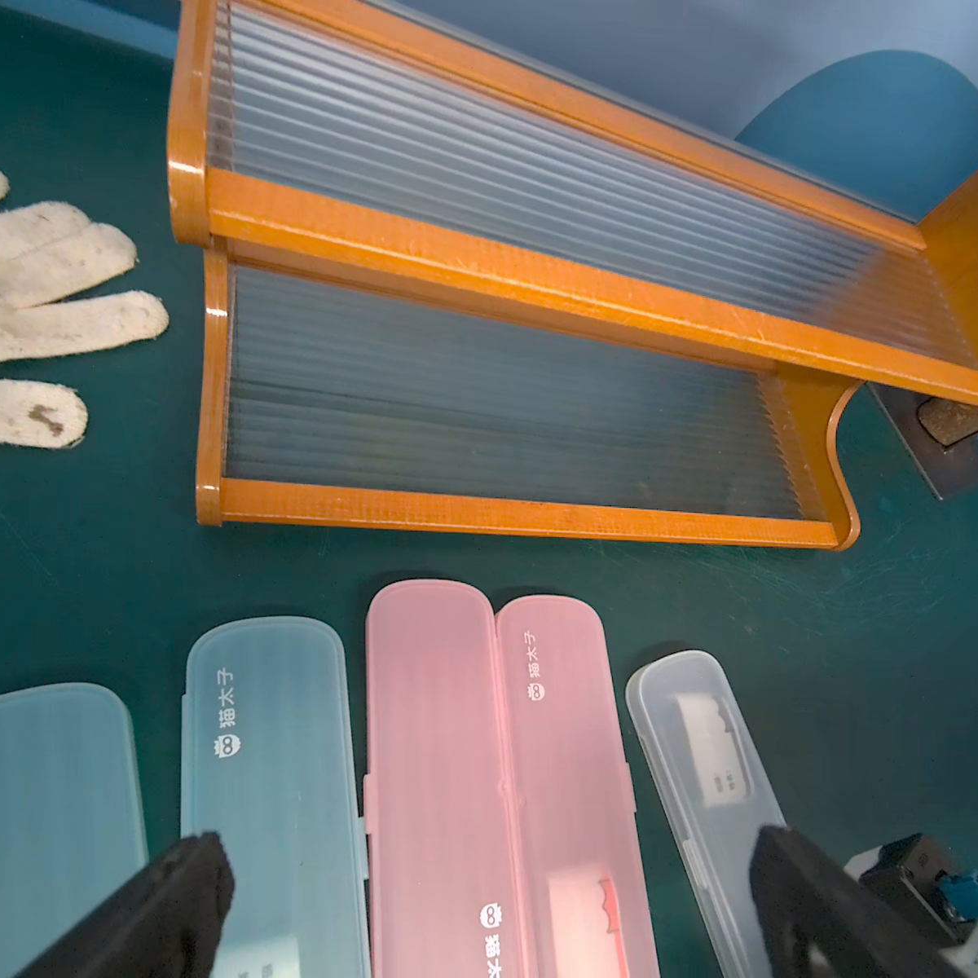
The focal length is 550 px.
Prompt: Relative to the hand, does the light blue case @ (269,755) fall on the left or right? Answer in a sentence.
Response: The side of the gripper that the light blue case @ (269,755) is on is the left.

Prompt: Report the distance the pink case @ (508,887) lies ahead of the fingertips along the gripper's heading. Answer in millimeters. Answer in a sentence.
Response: Measured along the approach axis, the fingertips are short of the pink case @ (508,887) by 107 mm.

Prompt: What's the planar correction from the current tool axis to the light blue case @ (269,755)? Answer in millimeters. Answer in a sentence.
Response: The sideways and vertical offset from the gripper's axis to the light blue case @ (269,755) is 103 mm to the left and 115 mm down.

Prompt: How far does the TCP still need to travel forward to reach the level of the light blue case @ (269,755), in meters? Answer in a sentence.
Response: Counting only the direction the gripper points, the light blue case @ (269,755) is ahead of the jaw tips by 0.120 m.

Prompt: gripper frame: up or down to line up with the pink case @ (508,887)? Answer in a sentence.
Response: In the end effector's frame, the vertical direction toward the pink case @ (508,887) is down.

